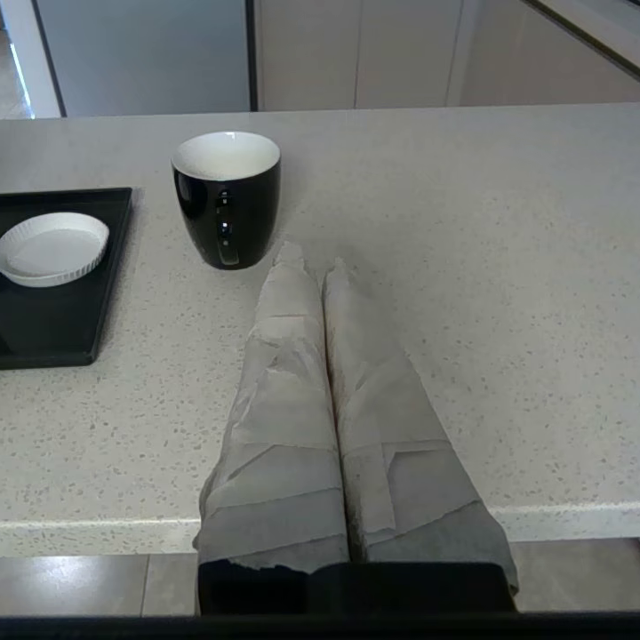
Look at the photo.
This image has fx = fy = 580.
### The small black cup is how far from the camera? In cm, please. Digits only.
50.3

### How wide should I open the fingers to get around the small black cup? In cm, please. Digits only.
7.9

### Tell me how long the small black cup is, end to end. In cm, please. Digits only.
12.2

